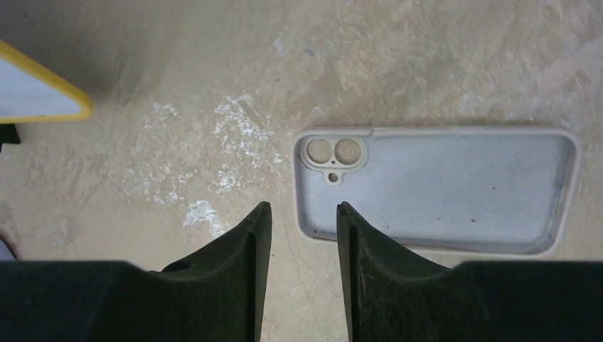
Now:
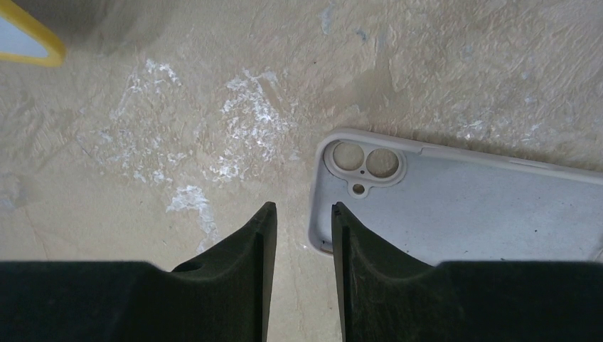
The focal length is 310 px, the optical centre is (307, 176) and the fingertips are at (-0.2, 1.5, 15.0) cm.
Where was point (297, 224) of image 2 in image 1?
[291, 220]
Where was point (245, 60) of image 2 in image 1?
[226, 88]
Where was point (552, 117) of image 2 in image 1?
[477, 86]
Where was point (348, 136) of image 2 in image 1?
[313, 132]
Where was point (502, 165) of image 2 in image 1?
[445, 134]
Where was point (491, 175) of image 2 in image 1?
[439, 145]
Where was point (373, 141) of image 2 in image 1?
[334, 133]
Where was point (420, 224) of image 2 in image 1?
[392, 199]
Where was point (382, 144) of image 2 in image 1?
[342, 134]
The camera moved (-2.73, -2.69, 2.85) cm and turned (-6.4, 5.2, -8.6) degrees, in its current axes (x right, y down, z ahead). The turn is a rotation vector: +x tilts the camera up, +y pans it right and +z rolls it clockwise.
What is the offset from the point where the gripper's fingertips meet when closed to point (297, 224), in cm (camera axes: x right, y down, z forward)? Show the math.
Same point in image 1: (291, 220)
Lens distortion: small
Corrected for the turn = (291, 220) rotated by (6.4, -5.2, 8.6) degrees = (259, 180)
Disparity in y = 180 − 224 = -44 px
Pixels from centre = 180 − 176 = 4 px
Depth = (focal length × move down − pixels from centre × move ahead) ÷ disparity = (310 × (-2.69) − 4 × 2.85) ÷ (-44) = (-833.9 − 11.4) ÷ (-44) = -845.3 ÷ (-44) = 19.2 cm
Right of the camera = (x − centre x) × depth ÷ focal length = (297 − 307) × 19.2 ÷ 310 = -0.6 cm
Down from the camera = (y − centre y) × depth ÷ focal length = (224 − 176) × 19.2 ÷ 310 = 3.0 cm
From the fingertips = (right, down, depth) − fingertips = (-0.6, 3.0, 19.2) − (-0.2, 1.5, 15.0) = (-0.4, 1.5, 4.2) cm
Between the fingers? no
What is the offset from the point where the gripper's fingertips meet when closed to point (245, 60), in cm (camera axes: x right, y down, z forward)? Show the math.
Same point in image 1: (226, 88)
Lens distortion: small
Corrected for the turn = (226, 88) rotated by (6.4, -5.2, 8.6) degrees = (209, 32)
Disparity in x = 209 − 245 = -36 px
Pixels from centre = 209 − 307 = -98 px
Depth = (focal length × move right − pixels from centre × move ahead) ÷ disparity = (310 × (-2.73) − (-98) × 2.85) ÷ (-36) = (-846.3 − (-279.3)) ÷ (-36) = -567 ÷ (-36) = 15.8 cm
Right of the camera = (x − centre x) × depth ÷ focal length = (245 − 307) × 15.8 ÷ 310 = -3.2 cm
Down from the camera = (y − centre y) × depth ÷ focal length = (60 − 176) × 15.8 ÷ 310 = -5.9 cm
From the fingertips = (right, down, depth) − fingertips = (-3.2, -5.9, 15.8) − (-0.2, 1.5, 15.0) = (-3.0, -7.4, 0.8) cm
Between the fingers? no
